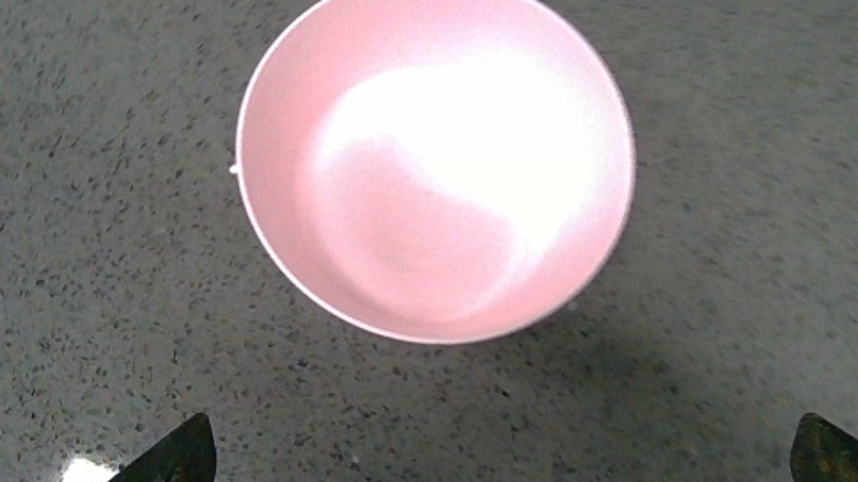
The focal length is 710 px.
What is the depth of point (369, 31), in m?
0.234
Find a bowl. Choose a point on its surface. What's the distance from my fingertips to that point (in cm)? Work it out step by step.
Where the fingertips would meet: at (487, 433), depth ≈ 10.0 cm
Bowl: at (436, 163), depth ≈ 25.7 cm
Ahead = object depth - fingertip depth = 25.7 - 10.0 = 15.7 cm
Right of the fingertips ≈ -0.6 cm
Down from the fingertips ≈ -6.3 cm
Distance = √(ahead² + right² + down²) = √(15.7² + (-0.6)² + (-6.3)²) = 16.9 cm
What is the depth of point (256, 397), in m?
0.233
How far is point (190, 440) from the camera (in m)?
0.091
